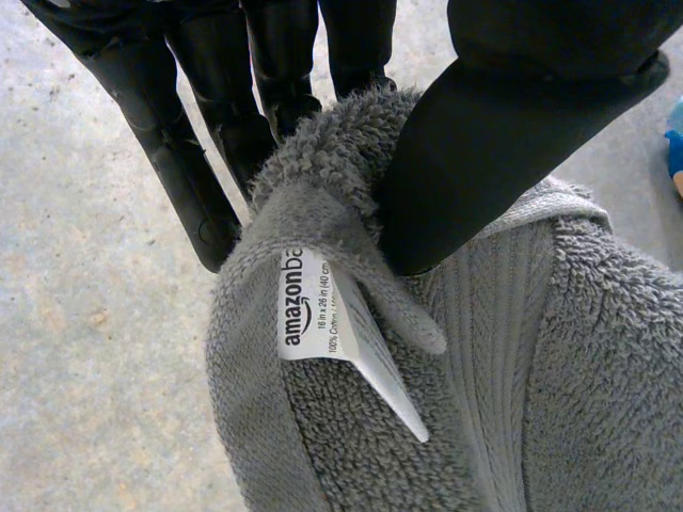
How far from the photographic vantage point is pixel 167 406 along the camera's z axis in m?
0.644

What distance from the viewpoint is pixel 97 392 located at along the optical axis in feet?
2.014

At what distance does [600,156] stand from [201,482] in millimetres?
1071

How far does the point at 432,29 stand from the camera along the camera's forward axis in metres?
0.990

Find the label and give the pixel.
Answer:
(311, 304)

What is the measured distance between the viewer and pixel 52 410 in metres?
0.590

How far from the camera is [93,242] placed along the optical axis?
2.117 feet

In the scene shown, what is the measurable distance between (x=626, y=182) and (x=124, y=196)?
108.7cm

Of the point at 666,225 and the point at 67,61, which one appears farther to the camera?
the point at 666,225

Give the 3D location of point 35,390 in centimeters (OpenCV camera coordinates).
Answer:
(-43.4, 18.6, 58.7)

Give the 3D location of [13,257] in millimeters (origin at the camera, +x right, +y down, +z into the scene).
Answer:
(-478, -3, 602)

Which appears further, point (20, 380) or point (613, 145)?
point (613, 145)

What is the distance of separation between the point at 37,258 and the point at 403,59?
0.813 m

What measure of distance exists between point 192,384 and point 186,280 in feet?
0.551

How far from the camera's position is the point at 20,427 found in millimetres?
574

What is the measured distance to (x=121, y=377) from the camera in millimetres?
629

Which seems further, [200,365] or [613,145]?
[613,145]

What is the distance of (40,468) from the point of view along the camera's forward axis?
0.574 meters
